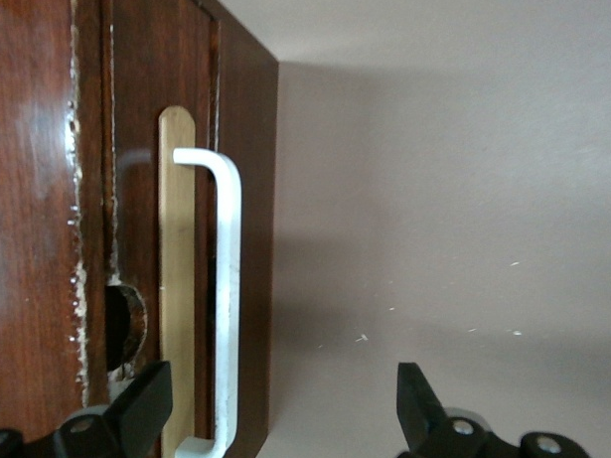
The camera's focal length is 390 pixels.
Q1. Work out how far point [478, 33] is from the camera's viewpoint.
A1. The camera is 28.7cm from point [478, 33].

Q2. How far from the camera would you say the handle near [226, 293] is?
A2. It's about 19.4cm away.

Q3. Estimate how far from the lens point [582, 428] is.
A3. Somewhere near 28.7cm.

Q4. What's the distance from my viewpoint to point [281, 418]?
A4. Somewhere near 35.7cm.

